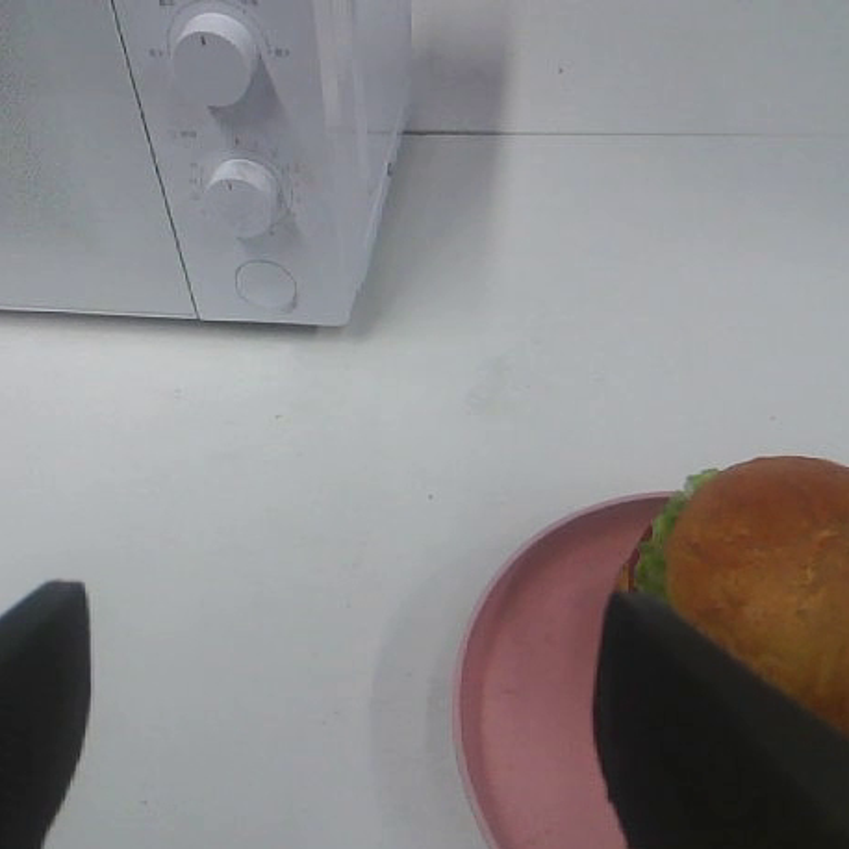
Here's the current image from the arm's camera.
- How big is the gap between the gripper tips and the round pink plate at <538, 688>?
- 28.8cm
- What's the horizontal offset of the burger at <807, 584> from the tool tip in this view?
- right: 15.0cm
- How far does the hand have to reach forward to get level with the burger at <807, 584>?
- 15.8cm
